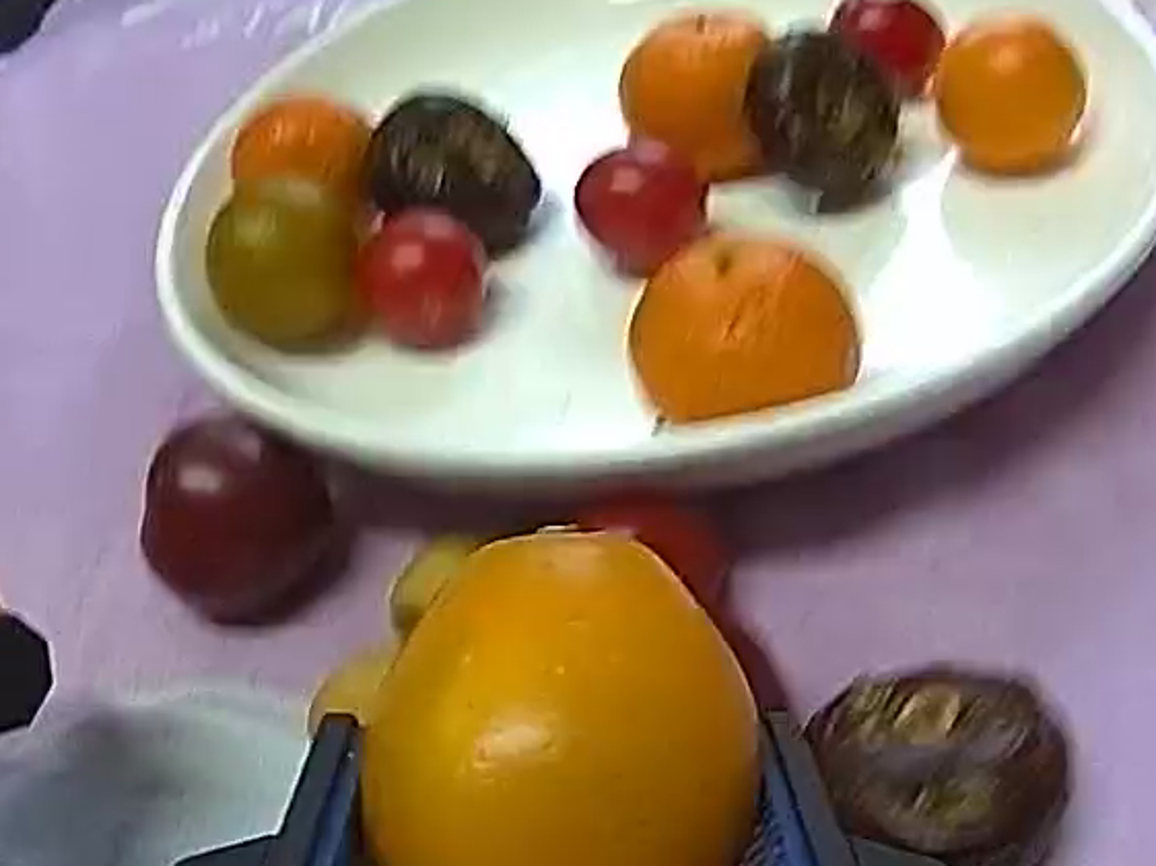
How wide is the red tomato @ column 425, row 267, for grasping purposes? Answer: 30 millimetres
What is the distance between the camera and the white oval plate? Answer: 276 millimetres
For the red tomato @ column 425, row 267 and the brown wrinkled fruit @ column 940, row 759, which is farther from the camera? Answer: the red tomato
